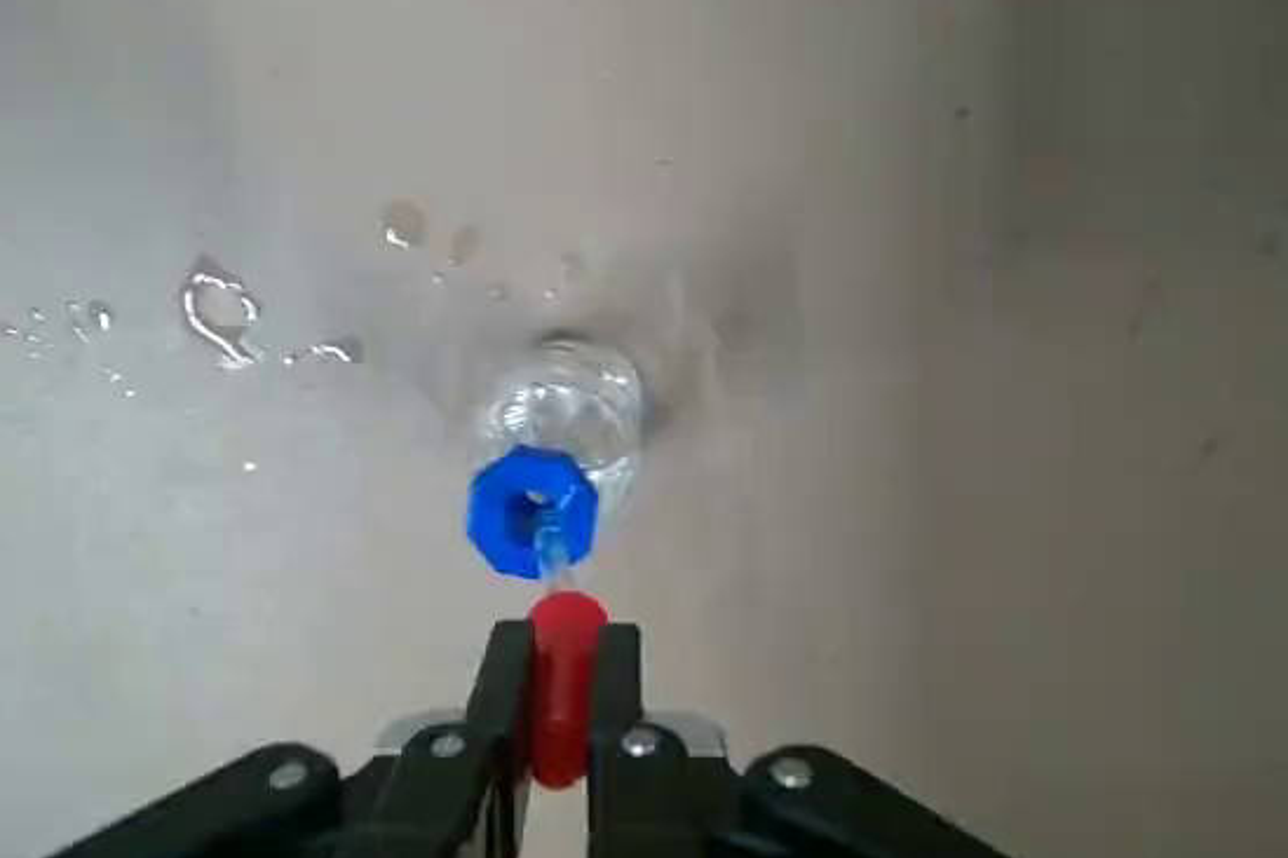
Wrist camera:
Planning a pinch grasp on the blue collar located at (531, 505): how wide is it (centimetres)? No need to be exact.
3 cm
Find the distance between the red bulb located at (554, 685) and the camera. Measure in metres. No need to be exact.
0.14 m
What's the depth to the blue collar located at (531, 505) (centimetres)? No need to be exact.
24 cm
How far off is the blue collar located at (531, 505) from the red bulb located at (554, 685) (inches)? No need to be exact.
4 in
